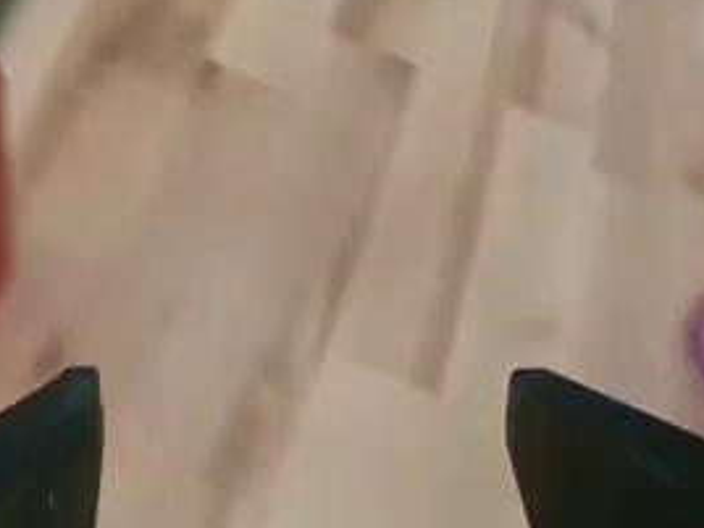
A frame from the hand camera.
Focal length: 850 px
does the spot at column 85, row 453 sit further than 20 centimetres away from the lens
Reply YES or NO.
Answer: NO
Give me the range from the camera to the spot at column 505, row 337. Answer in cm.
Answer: Depth: 32.9 centimetres.
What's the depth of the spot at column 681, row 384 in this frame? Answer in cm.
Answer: Looks like 34.2 centimetres.
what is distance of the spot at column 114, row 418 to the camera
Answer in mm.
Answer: The spot at column 114, row 418 sits about 267 millimetres away.
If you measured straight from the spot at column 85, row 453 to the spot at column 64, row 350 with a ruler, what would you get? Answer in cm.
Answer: Best guess: 19.3 centimetres.
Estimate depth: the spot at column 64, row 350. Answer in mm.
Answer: Looks like 273 millimetres.
